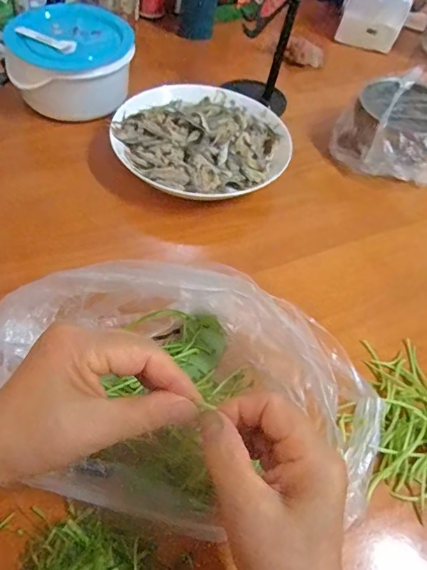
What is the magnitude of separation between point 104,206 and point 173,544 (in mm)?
350

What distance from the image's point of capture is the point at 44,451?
0.694 feet

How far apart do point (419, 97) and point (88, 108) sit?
403mm

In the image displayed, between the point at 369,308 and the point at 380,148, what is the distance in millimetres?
208

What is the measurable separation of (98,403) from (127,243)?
0.26 metres

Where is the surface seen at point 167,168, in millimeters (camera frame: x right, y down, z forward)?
(-54, -127, 510)

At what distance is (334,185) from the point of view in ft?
1.85

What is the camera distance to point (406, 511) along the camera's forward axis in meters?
0.33

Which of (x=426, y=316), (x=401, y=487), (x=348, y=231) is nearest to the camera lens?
(x=401, y=487)

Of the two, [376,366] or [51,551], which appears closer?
[51,551]

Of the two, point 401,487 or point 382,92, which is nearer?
point 401,487

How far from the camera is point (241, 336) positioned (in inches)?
13.94

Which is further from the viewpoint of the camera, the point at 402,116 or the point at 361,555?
the point at 402,116

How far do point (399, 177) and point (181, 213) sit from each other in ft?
0.90

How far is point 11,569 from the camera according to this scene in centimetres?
25.5

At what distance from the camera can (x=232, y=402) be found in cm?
24.6

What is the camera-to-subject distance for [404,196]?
0.58 m

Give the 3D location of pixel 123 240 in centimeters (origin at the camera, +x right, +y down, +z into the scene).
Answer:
(-9.6, -4.5, 46.1)

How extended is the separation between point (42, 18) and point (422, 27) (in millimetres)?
623

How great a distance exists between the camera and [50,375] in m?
0.21

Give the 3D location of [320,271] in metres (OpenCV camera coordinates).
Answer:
(0.107, -0.010, 0.475)

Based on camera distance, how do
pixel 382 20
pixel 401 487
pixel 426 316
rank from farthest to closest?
pixel 382 20
pixel 426 316
pixel 401 487

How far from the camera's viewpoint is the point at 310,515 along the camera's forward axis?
0.671 ft
